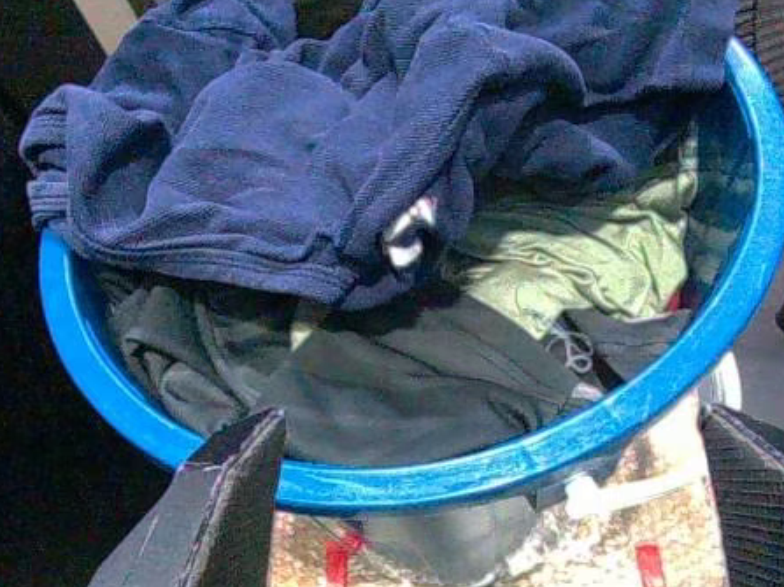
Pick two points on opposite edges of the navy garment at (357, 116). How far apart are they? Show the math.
Physical size ≈ 28.7 cm
Edge pixels: (35, 116), (688, 116)
Size in the image = 688 - 35 = 653 px
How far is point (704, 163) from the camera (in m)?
0.326
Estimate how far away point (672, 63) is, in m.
0.294
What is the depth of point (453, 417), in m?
0.275
